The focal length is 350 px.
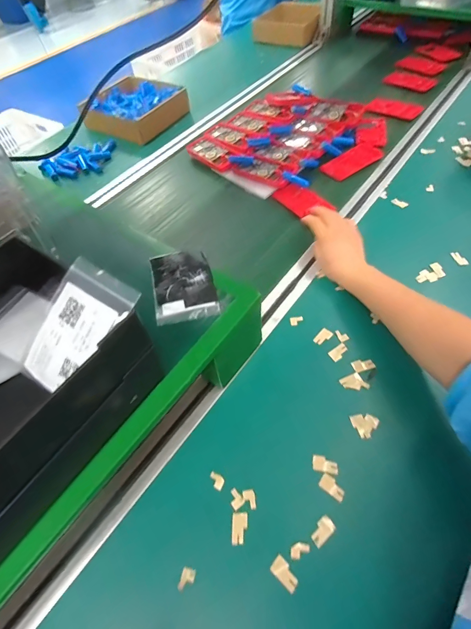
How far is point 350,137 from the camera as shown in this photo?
0.736 m

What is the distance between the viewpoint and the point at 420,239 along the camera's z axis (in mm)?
626

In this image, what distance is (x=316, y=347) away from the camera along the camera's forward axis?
0.490m

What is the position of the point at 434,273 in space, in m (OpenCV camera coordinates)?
(0.304, -0.062, 0.529)

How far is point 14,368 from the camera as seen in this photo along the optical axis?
0.292m

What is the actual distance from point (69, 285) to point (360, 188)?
22.38 inches

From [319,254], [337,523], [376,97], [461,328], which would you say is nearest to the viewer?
[461,328]

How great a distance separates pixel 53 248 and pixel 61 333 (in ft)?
0.454

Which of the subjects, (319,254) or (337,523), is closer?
(337,523)

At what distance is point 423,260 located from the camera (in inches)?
24.64

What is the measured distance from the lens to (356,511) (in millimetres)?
426

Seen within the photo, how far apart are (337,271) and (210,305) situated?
22.1 cm

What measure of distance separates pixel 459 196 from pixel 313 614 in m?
0.676

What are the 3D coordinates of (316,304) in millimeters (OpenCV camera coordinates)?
(122, -15, 518)

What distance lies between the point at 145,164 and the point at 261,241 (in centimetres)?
34.0

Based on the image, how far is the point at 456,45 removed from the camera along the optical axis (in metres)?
0.962

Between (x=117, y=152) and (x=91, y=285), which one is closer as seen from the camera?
(x=91, y=285)

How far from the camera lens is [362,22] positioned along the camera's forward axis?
1.077 metres

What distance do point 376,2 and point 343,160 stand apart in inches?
27.06

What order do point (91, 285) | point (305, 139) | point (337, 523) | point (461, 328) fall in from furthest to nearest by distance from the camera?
point (305, 139) → point (337, 523) → point (461, 328) → point (91, 285)

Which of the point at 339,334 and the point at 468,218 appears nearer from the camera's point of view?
the point at 339,334

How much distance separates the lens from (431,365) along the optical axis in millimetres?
383

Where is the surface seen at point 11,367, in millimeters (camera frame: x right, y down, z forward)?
(-189, 44, 293)
